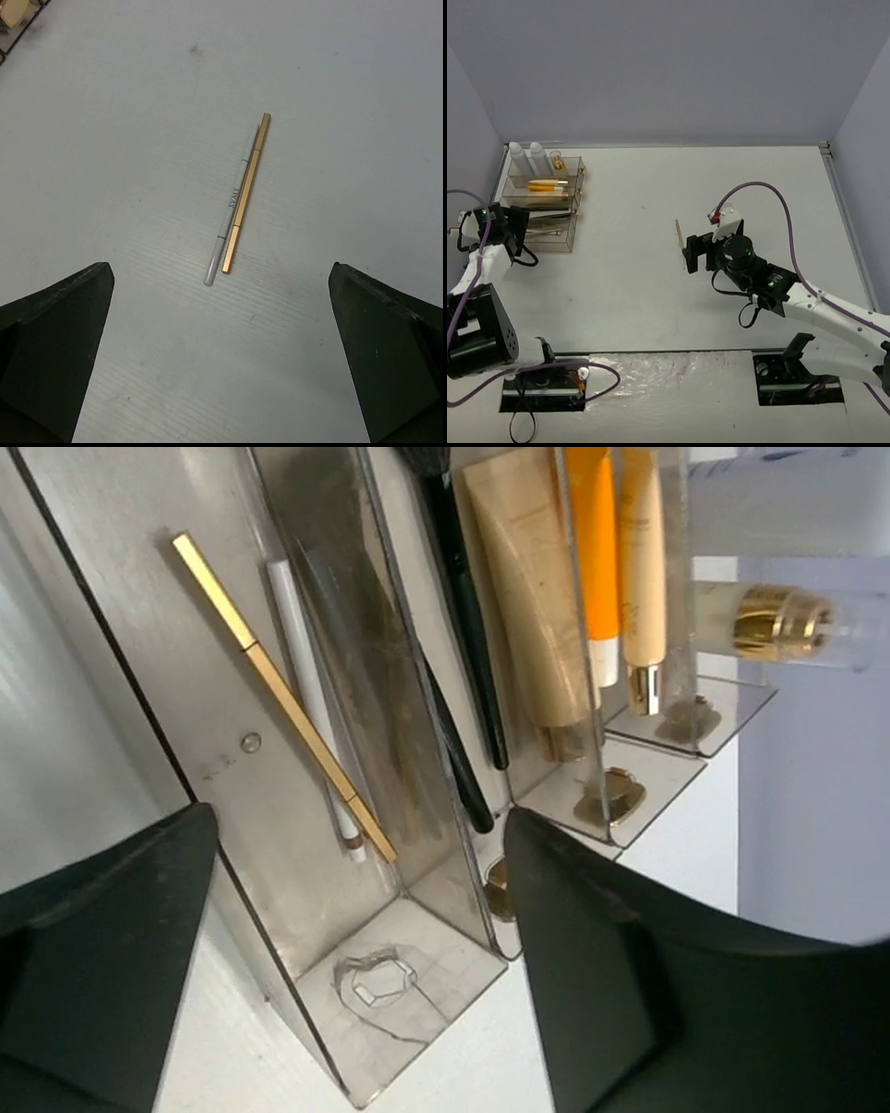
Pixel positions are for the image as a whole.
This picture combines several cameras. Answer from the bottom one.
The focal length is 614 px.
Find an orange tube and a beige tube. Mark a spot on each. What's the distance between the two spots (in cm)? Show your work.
Orange tube: pixel (591, 551), depth ≈ 27.0 cm
Beige tube: pixel (529, 583), depth ≈ 25.9 cm
Gap in the image plane ≈ 3.5 cm
Depth gap = 27.0 − 25.9 = 1.1 cm
Total distance = √(gap in the image plane² + depth gap²) = √(3.5² + 1.1²) = 3.7 cm
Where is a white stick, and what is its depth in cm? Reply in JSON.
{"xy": [308, 701], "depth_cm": 23.0}
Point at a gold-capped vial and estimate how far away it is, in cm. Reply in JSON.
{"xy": [772, 623], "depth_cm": 27.7}
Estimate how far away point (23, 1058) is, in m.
0.07
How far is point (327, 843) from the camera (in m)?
0.25
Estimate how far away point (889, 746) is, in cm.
44.5
